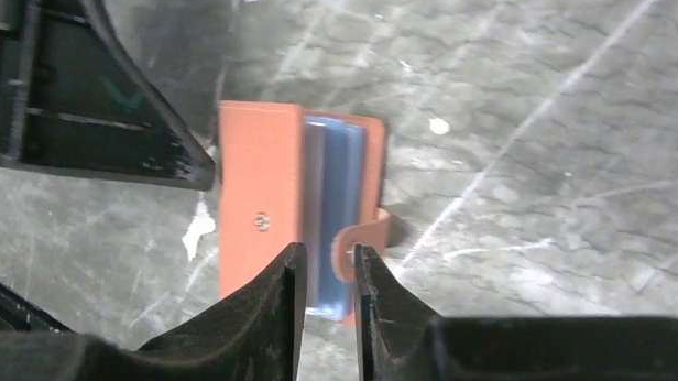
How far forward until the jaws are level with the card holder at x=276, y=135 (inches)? 2.6 inches
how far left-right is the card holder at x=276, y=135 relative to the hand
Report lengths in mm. Left 25 millimetres
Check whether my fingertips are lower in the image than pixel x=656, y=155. Yes
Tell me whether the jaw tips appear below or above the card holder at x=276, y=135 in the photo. Below
